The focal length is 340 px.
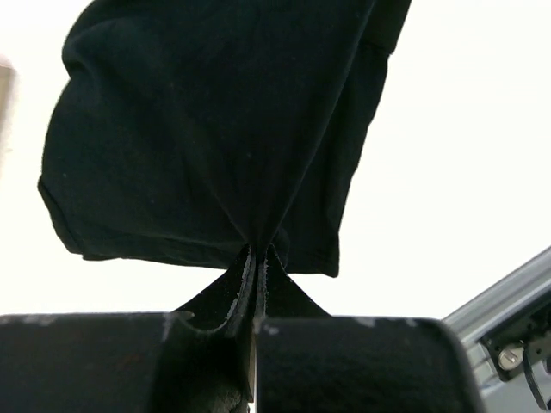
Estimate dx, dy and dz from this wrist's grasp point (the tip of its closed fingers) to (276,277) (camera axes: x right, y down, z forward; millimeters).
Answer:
(6, 3, -47)

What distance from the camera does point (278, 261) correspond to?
0.392ft

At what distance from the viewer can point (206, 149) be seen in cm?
21.2

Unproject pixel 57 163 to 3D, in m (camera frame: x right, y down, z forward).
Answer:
(-0.136, -0.029, 0.211)

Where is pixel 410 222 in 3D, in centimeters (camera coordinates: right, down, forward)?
(11.4, 1.0, 28.3)

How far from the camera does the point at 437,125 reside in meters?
0.263

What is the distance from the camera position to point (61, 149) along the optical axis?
0.209 meters

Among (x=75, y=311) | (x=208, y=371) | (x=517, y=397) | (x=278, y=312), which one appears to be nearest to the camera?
(x=208, y=371)

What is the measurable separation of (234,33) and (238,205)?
0.340ft

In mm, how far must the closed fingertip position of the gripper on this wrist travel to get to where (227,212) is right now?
70

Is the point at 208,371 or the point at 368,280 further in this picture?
the point at 368,280

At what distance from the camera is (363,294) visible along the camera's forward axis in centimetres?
29.4

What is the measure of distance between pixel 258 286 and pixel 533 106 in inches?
11.90

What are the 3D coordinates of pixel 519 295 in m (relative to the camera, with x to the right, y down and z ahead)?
(0.248, 0.086, 0.337)

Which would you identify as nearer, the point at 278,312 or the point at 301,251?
the point at 278,312

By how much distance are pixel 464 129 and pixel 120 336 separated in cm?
30.0

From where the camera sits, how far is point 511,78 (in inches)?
10.40

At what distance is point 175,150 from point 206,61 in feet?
0.187

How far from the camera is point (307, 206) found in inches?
9.78

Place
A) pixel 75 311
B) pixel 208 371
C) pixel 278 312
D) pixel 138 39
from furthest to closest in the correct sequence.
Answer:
1. pixel 75 311
2. pixel 138 39
3. pixel 278 312
4. pixel 208 371

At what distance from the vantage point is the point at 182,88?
8.04 inches

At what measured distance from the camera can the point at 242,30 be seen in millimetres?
203

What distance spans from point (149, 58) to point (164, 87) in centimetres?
1.8

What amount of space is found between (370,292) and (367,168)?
11.1 centimetres

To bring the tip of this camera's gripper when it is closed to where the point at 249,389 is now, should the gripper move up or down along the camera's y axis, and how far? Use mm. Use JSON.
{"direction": "down", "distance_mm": 20}

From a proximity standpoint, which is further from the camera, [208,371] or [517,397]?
[517,397]

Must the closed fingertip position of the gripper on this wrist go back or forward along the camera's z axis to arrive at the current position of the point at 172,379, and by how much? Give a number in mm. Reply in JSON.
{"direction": "back", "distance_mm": 115}
